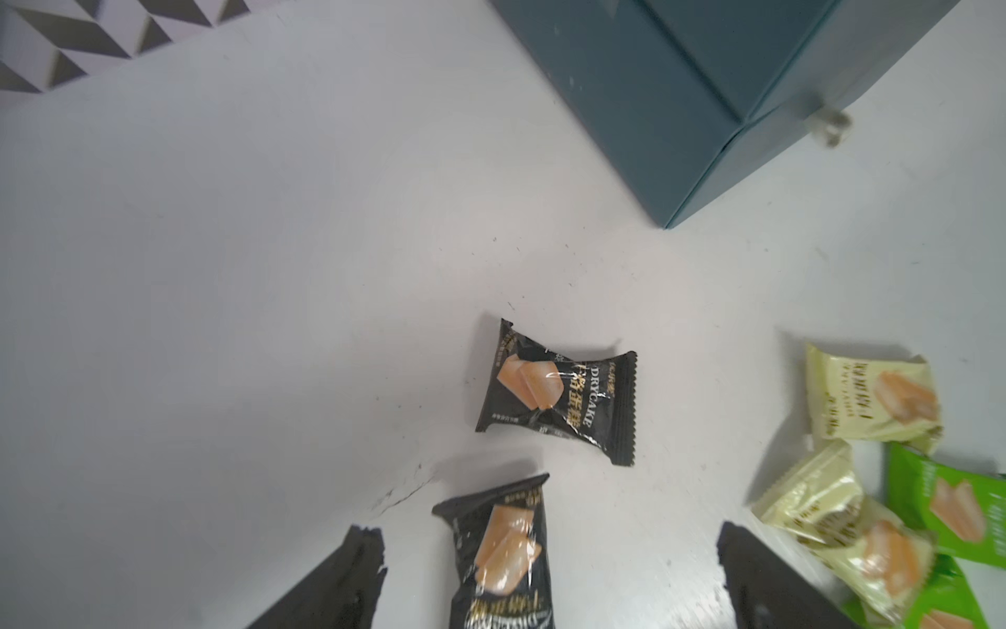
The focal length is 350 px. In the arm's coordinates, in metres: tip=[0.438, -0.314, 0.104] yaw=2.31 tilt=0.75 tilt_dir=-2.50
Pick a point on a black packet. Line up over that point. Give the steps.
Black packet: at (584, 391)
Spot straight below the gripper: (513, 490)
Error right in the picture ≈ 0.038 m
Error up in the picture ≈ 0.044 m
Picture right, in the arm's axes = (cos(yaw), sin(yaw)) = (cos(2.31), sin(2.31)) = (-0.674, 0.739)
Picture up, in the arm's axes = (-sin(yaw), cos(yaw)) = (-0.739, -0.674)
Move = error right * picture right + error up * picture up = 0.038 * (-0.674, 0.739) + 0.044 * (-0.739, -0.674) = (-0.058, -0.002) m
New position = tip + move = (0.438, -0.314) + (-0.058, -0.002) = (0.380, -0.316) m
Distance to move = sqrt((-0.058)^2 + (-0.002)^2) = 0.058 m
Lined up before the move (within 0.02 m)? 0.058 >= 0.02, so no
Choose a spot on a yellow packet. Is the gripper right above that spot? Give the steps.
Yellow packet: at (815, 503)
Spot straight below the gripper: (513, 490)
Error right in the picture ≈ 0.160 m
Error up in the picture ≈ -0.010 m
Picture right, in the arm's axes = (cos(yaw), sin(yaw)) = (cos(2.31), sin(2.31)) = (-0.674, 0.739)
Picture up, in the arm's axes = (-sin(yaw), cos(yaw)) = (-0.739, -0.674)
Move = error right * picture right + error up * picture up = 0.160 * (-0.674, 0.739) + (-0.010) * (-0.739, -0.674) = (-0.100, 0.125) m
New position = tip + move = (0.438, -0.314) + (-0.100, 0.125) = (0.338, -0.189) m
Distance to move = sqrt((-0.100)^2 + 0.125^2) = 0.160 m
Lined up (within 0.02 m)? 0.160 >= 0.02, so no
